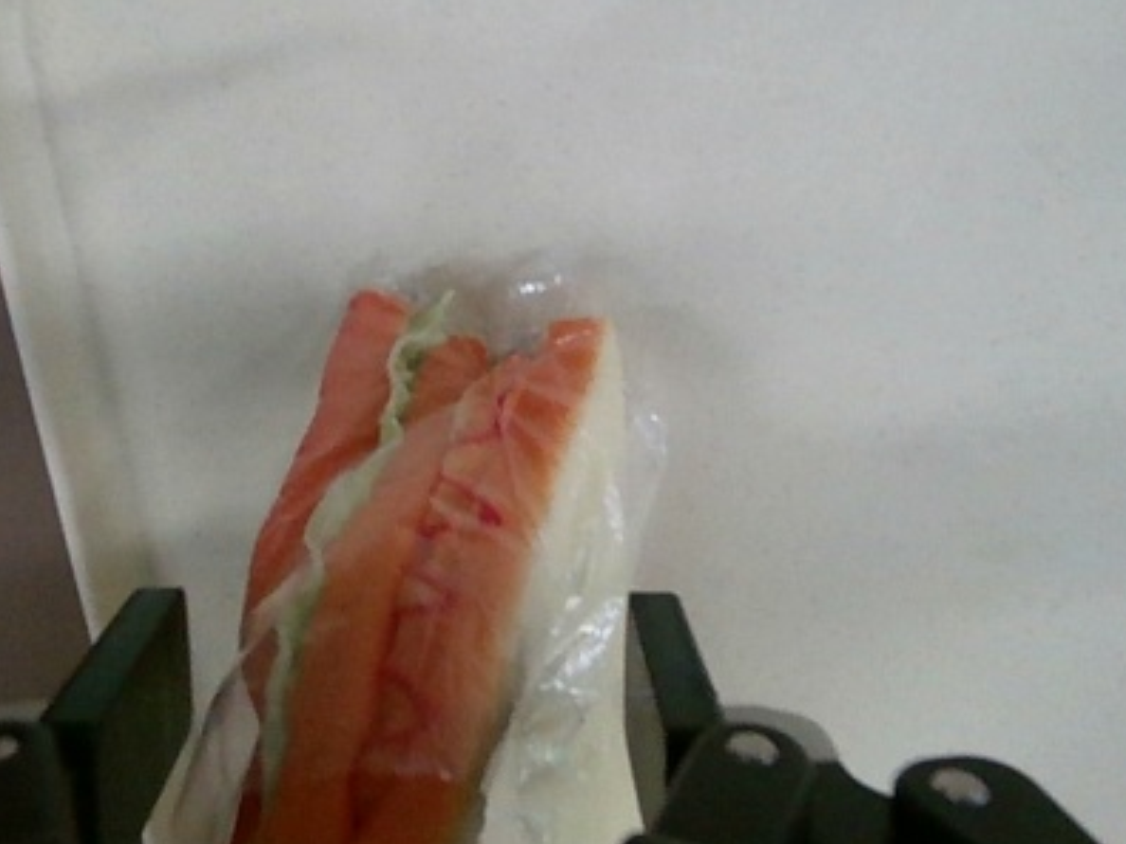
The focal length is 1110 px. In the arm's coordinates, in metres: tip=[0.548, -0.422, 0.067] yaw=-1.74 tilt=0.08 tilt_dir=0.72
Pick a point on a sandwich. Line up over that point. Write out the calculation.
Sandwich: pixel (416, 640)
Where the gripper would land: (412, 635)
Offset right in the picture ≈ 0.002 m
Offset up in the picture ≈ 0.005 m
Picture right, in the arm's axes = (cos(yaw), sin(yaw)) = (cos(-1.74), sin(-1.74)) = (-0.168, -0.986)
Picture up, in the arm's axes = (-sin(yaw), cos(yaw)) = (0.986, -0.168)
Move = offset right × picture right + offset up × picture up = 0.002 × (-0.168, -0.986) + 0.005 × (0.986, -0.168) = (0.005, -0.003) m
New position = tip + move = (0.548, -0.422) + (0.005, -0.003) = (0.553, -0.425) m
Length of the move = √(0.005² + (-0.003)²) = 0.006 m
Lined up already (within 0.02 m)? 0.006 < 0.02, so yes
